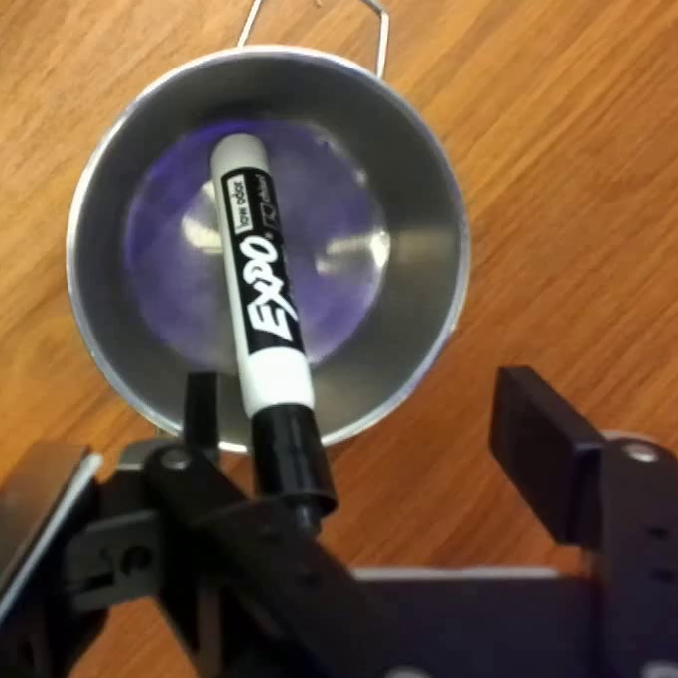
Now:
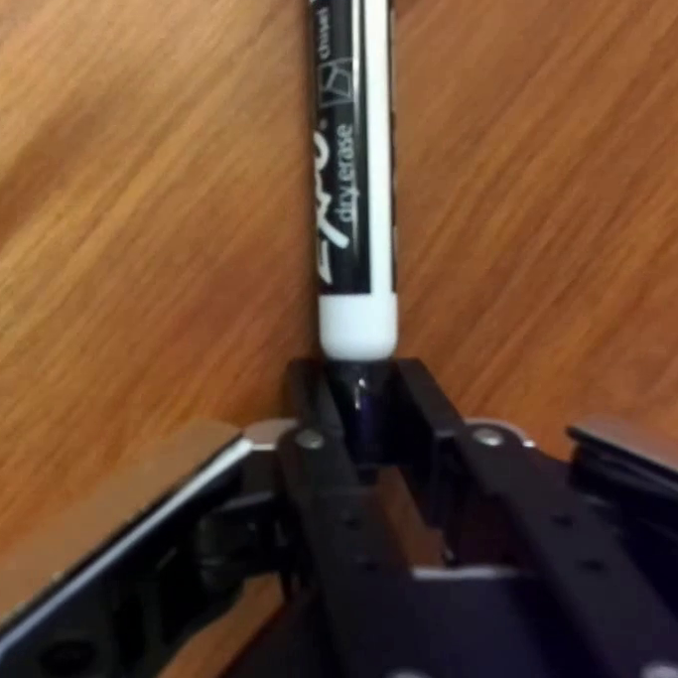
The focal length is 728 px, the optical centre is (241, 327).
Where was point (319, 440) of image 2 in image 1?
on the gripper
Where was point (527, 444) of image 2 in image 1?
on the gripper
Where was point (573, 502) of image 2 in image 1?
on the gripper
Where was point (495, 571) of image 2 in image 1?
on the gripper
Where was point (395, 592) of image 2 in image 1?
on the gripper
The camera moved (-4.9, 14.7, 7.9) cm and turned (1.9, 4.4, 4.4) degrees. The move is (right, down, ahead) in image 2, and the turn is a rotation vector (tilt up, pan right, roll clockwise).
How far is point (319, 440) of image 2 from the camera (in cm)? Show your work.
Same point in image 1: it moves with the camera, so can't triangulate
Estimated depth ≈ 12.5 cm
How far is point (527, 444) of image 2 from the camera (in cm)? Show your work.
Same point in image 1: it moves with the camera, so can't triangulate
Estimated depth ≈ 12.4 cm
